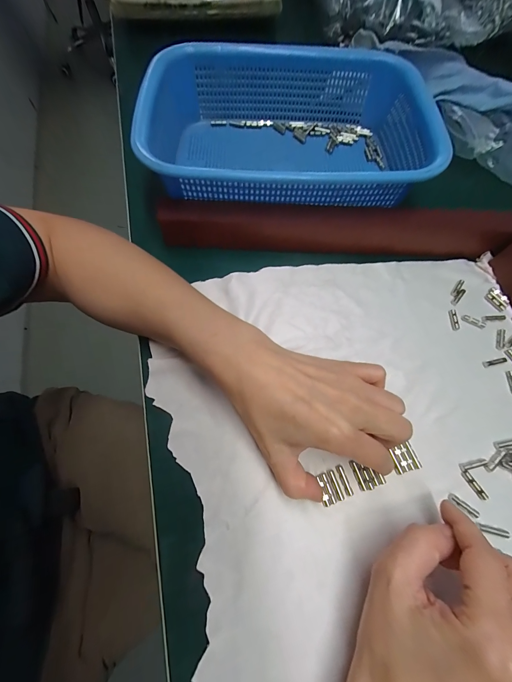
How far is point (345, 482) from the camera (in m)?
0.199
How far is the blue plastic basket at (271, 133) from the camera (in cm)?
30.3
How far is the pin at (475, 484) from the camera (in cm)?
20.3
